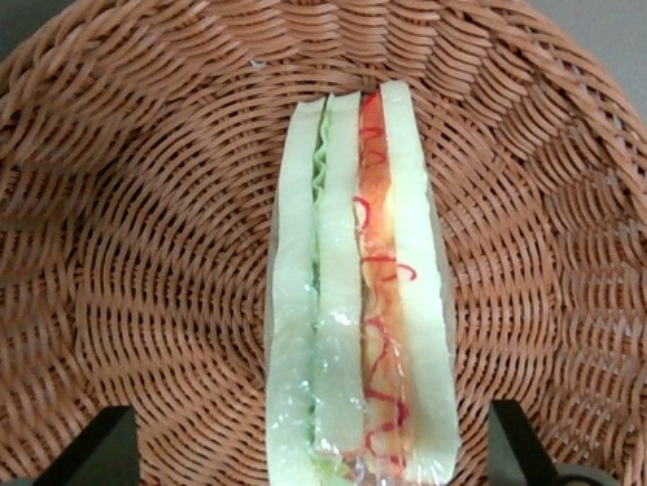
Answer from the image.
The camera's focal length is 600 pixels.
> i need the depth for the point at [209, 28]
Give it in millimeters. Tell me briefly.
The camera is 228 mm from the point at [209, 28].
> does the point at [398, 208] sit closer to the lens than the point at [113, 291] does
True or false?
true
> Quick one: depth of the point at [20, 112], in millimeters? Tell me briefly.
Approximately 225 mm.
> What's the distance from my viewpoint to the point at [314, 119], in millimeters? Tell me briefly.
Estimated at 228 mm.
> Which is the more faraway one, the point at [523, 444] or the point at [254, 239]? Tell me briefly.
The point at [254, 239], I'd say.
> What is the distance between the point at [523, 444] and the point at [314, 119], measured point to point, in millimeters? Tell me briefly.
About 145 mm, straight-line.
